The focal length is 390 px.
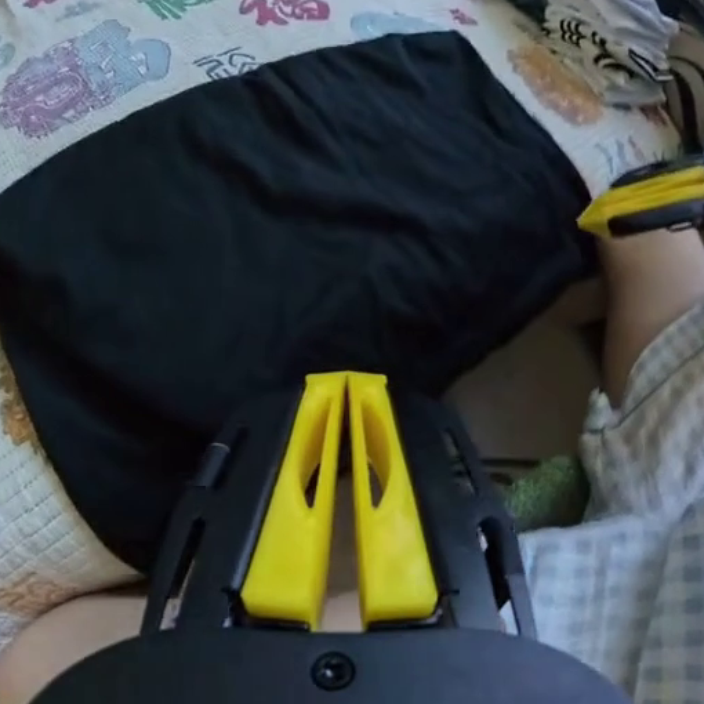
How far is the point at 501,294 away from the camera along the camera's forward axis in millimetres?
319

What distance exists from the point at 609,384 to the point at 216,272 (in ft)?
1.29

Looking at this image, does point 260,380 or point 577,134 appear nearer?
point 260,380

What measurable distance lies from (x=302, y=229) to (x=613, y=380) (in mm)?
341

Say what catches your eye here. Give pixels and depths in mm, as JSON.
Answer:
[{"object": "black t-shirt", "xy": [285, 216], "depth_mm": 264}]

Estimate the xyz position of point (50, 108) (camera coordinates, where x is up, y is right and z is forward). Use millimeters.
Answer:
(226, -272, 246)

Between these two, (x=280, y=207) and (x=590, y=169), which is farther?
(x=590, y=169)

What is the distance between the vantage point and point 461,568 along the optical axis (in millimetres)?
64

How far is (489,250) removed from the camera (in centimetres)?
31.5

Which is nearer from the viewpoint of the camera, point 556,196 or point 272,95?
point 272,95

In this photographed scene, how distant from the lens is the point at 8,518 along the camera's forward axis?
169mm

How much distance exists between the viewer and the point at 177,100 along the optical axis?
0.850 feet

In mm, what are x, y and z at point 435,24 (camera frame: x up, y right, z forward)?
(438, 114, 405)

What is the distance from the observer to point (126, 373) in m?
0.21

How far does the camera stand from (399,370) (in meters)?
0.28

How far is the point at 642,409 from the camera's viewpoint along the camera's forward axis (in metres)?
0.28

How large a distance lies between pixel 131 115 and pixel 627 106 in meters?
0.78

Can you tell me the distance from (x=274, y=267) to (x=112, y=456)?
0.521 feet
